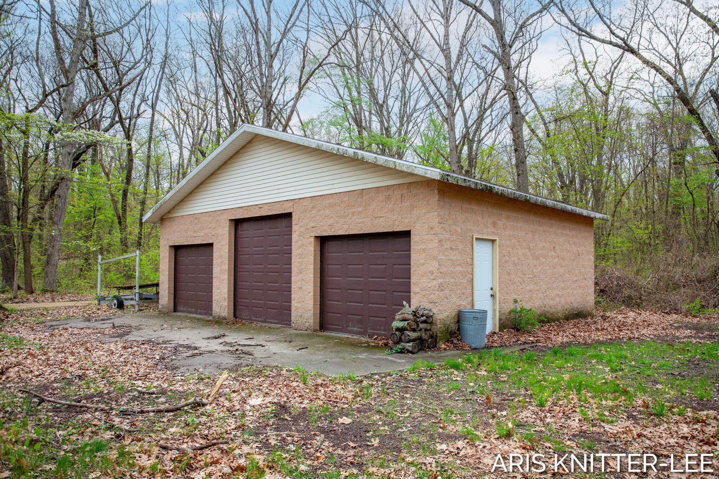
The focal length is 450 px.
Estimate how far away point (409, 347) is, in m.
7.87
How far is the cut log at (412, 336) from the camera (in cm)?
794.9
